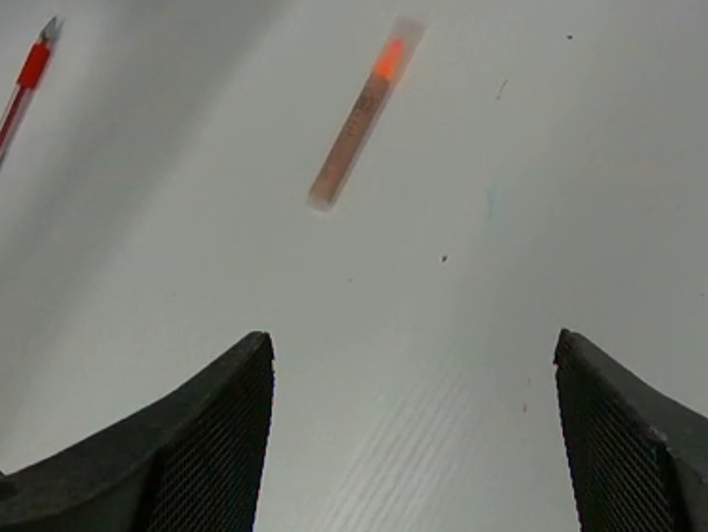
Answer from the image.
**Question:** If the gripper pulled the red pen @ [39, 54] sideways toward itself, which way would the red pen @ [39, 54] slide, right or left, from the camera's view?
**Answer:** right

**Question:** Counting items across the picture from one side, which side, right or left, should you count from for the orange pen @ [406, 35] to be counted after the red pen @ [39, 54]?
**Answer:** left

